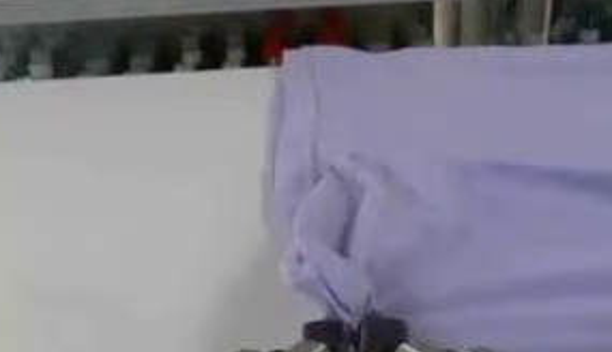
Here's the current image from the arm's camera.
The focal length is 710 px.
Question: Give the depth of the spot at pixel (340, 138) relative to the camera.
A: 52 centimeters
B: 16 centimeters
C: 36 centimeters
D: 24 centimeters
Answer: C

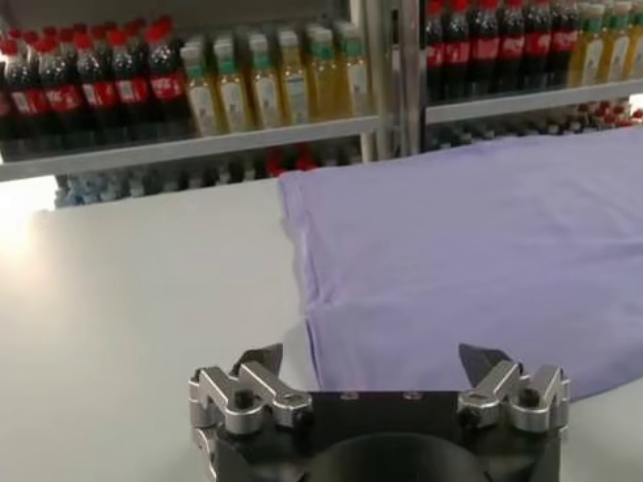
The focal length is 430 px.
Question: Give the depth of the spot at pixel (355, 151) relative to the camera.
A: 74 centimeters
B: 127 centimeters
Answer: B

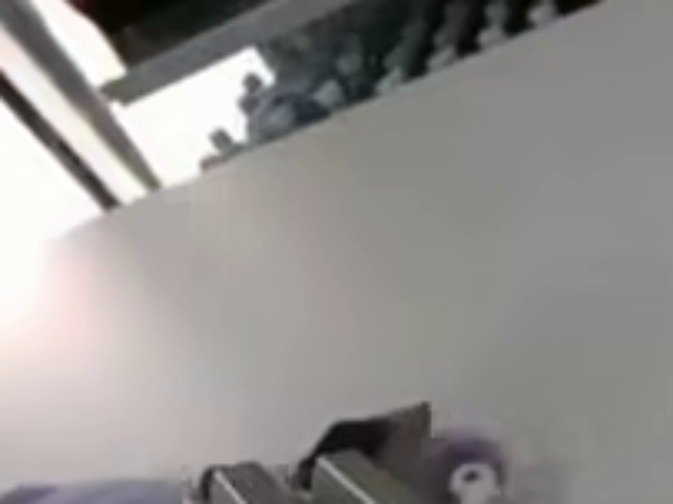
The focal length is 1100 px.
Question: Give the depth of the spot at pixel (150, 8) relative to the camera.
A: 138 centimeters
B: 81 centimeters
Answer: A

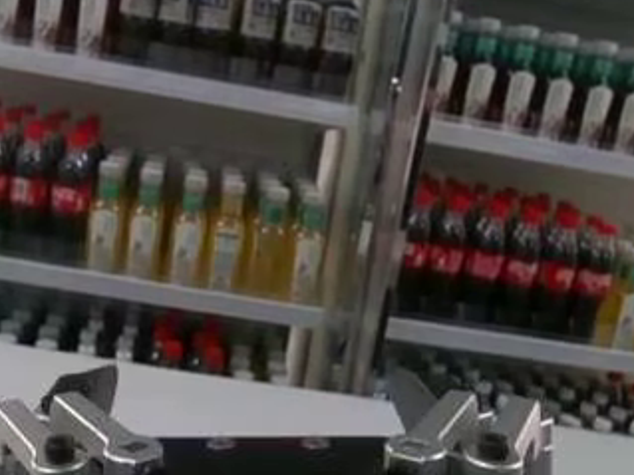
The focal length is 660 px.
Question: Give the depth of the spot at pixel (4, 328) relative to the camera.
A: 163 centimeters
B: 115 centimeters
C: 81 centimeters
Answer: B

